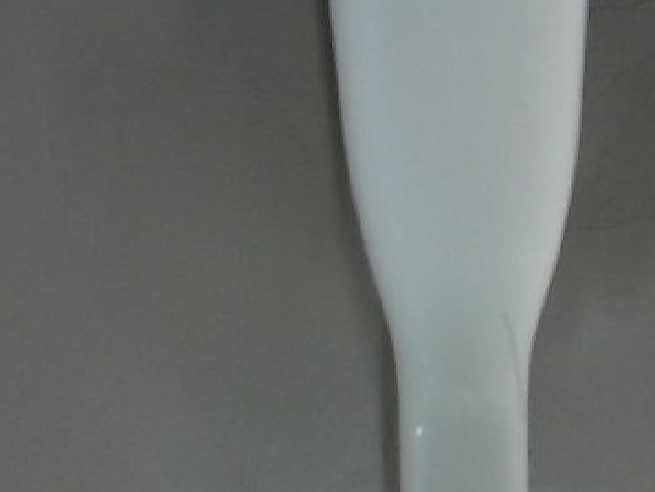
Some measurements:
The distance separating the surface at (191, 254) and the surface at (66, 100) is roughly 45 mm.
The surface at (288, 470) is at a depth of 224 mm.
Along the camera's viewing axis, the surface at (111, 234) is 206 mm out.
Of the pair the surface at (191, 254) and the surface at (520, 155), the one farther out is the surface at (191, 254).
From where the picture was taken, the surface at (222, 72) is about 189 mm away.
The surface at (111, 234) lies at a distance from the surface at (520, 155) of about 99 mm.
